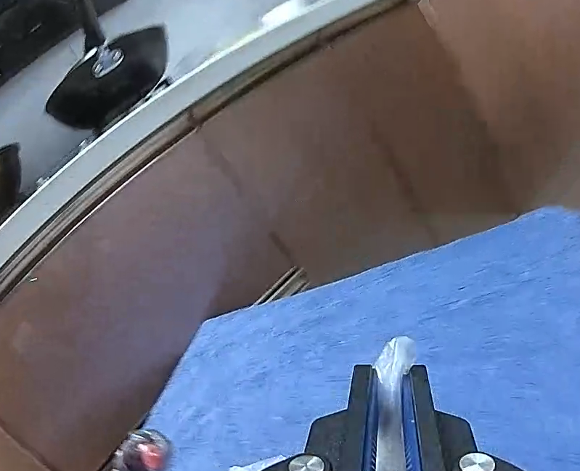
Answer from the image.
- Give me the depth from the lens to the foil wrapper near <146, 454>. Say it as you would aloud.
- Two hundred thirty-eight millimetres
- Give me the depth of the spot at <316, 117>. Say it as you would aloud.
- Eight hundred twelve millimetres
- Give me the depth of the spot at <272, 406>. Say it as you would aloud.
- Four hundred forty-four millimetres
